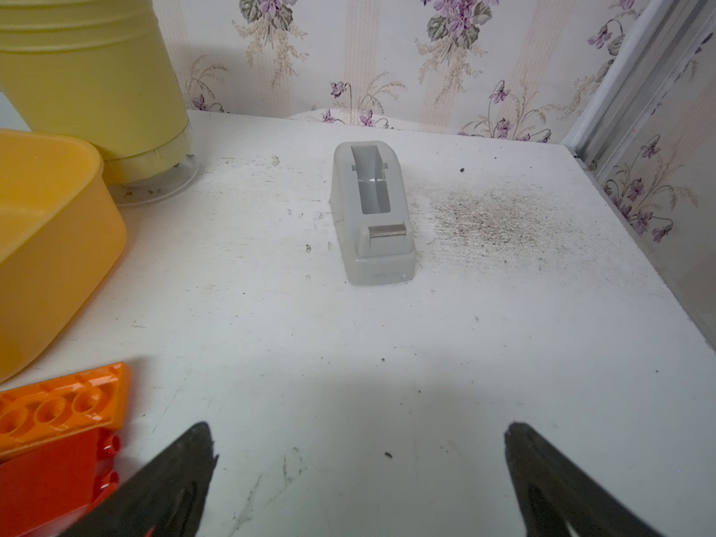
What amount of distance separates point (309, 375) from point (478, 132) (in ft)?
1.280

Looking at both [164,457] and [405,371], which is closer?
[164,457]

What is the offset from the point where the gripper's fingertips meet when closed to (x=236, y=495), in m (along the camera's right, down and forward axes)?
(-0.057, 0.053, 0.051)

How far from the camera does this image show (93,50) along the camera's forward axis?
0.613ft

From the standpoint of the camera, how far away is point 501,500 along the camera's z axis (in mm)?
151

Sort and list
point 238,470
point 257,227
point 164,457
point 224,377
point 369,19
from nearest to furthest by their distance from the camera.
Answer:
point 164,457 → point 238,470 → point 224,377 → point 257,227 → point 369,19

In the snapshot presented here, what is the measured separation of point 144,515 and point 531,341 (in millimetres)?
217

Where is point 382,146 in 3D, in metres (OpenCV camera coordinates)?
(0.021, -0.099, 0.259)

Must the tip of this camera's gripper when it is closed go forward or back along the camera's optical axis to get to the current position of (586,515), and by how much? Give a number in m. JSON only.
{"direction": "back", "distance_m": 0.035}

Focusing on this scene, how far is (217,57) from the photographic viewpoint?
0.376 meters

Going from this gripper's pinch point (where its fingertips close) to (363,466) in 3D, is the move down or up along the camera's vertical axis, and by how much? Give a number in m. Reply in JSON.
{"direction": "down", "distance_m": 0.046}

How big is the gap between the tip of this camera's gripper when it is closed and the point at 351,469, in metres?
0.076

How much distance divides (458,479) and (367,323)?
0.095 m

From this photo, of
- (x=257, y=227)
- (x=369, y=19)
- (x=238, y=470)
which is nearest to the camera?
(x=238, y=470)

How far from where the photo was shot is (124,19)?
0.190 m

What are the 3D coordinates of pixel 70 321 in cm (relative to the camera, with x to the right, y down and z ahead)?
(-18.4, 3.2, 19.2)

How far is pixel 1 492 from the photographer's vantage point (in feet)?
0.424

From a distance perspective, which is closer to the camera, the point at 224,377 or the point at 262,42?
the point at 224,377

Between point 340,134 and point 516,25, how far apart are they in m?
0.227

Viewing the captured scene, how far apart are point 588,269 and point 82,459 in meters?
0.348

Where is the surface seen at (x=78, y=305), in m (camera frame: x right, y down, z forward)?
(-0.176, 0.022, 0.189)

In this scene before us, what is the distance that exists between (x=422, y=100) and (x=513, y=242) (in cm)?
23.2

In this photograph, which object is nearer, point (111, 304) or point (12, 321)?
point (12, 321)

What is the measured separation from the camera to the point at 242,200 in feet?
0.921

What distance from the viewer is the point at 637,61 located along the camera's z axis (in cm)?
34.6

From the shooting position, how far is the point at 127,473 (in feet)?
0.484

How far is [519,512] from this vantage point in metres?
0.148
